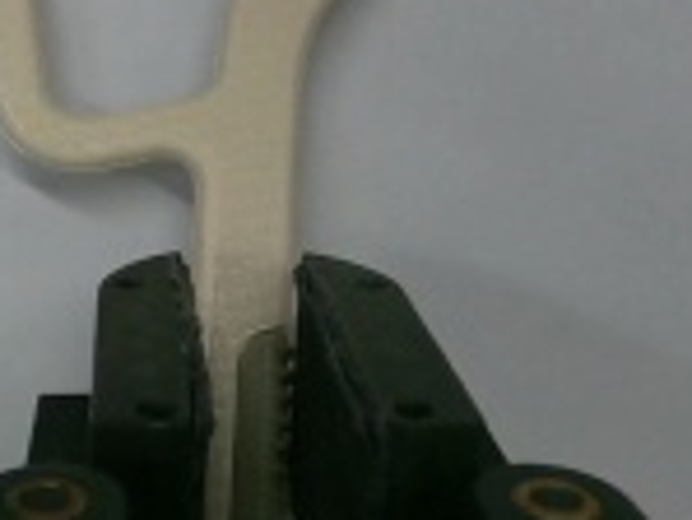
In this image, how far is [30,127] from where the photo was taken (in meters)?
0.11

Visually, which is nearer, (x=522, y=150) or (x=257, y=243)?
(x=257, y=243)

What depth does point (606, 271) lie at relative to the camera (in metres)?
0.12

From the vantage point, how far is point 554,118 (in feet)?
0.41

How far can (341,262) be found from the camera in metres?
0.10

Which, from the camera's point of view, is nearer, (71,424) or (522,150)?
(71,424)

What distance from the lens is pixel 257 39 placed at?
10.6 cm

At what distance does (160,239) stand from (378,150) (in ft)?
0.11

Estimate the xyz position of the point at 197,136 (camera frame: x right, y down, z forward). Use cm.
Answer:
(-1.5, -1.2, 9.9)

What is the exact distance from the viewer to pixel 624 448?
0.11 m

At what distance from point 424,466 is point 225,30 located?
0.06 m

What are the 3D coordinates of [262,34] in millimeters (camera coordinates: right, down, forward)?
(-9, -24, 107)

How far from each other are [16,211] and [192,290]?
34mm

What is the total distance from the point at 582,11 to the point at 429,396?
69 mm

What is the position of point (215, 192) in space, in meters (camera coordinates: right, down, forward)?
(-0.013, -0.007, 0.097)

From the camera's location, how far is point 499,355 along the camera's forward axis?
0.380ft

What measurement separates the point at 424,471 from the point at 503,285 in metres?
0.05

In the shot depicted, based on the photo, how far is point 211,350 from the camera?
0.09 metres

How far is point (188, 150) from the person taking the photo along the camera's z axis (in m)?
0.10
